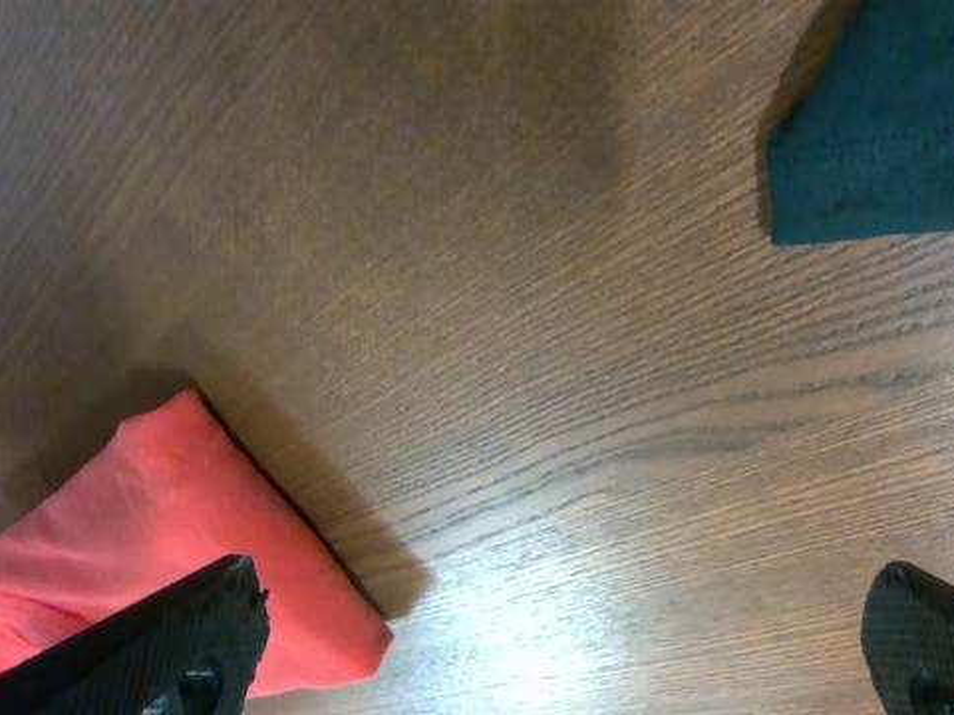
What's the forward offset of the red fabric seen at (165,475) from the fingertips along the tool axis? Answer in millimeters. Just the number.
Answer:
139
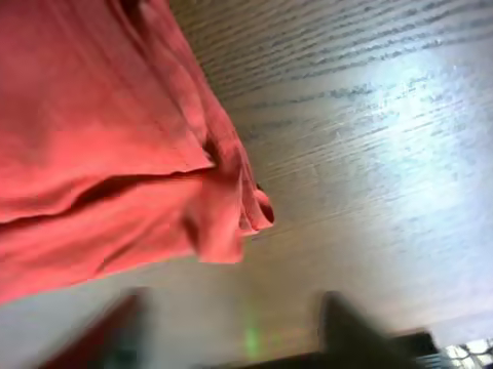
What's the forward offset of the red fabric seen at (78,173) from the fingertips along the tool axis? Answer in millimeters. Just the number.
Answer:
49
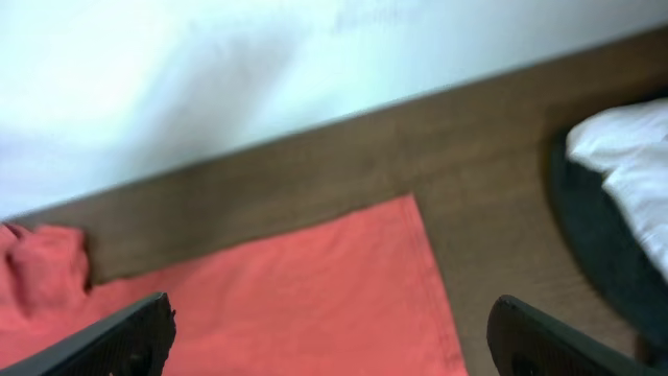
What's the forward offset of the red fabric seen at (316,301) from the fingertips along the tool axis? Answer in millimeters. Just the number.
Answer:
197
